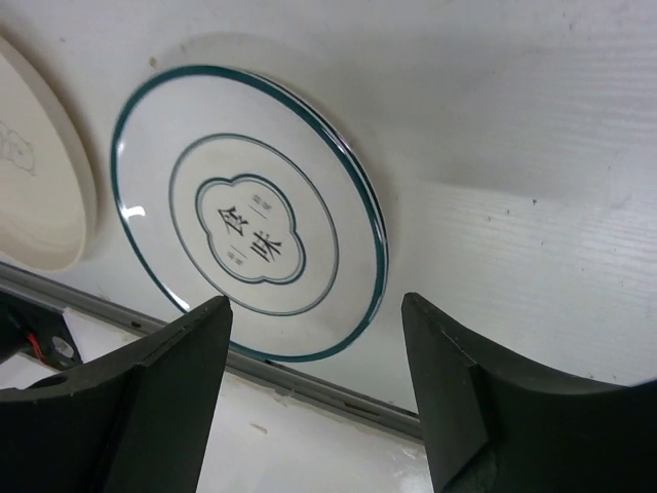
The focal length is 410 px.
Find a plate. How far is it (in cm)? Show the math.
Position in the image: (247, 202)
Opposite edges: (133, 95), (365, 327)
Apparent size = √((365 - 133)² + (327 - 95)²) = 328 px
Real size ≈ 17.0 cm
Distance = focal length · real size / apparent size = 410 · 17.0 / 328 = 21.2 cm
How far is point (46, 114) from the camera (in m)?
0.243
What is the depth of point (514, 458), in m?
0.061
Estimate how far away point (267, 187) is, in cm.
21.7
